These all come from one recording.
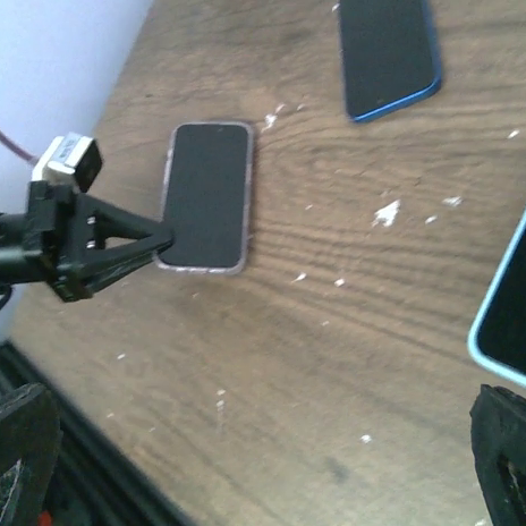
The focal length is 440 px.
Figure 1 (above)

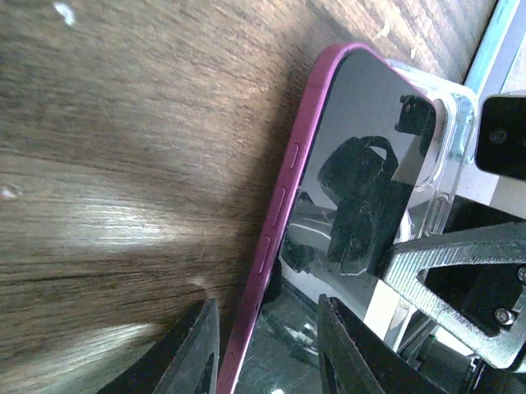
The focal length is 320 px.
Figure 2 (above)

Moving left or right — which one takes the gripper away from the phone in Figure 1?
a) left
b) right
a)

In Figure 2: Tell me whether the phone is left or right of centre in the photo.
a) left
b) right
b)

